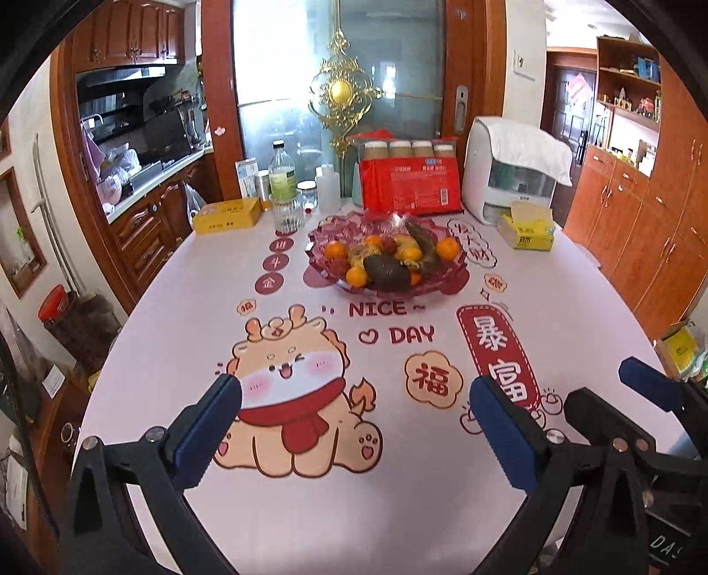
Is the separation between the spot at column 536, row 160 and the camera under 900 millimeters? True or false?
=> true
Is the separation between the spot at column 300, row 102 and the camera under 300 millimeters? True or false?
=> false
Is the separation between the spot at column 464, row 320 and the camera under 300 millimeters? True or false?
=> false
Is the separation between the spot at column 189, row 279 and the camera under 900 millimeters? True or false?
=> true
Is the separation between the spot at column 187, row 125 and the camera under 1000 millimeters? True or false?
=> false
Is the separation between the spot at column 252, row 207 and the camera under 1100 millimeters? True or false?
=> true
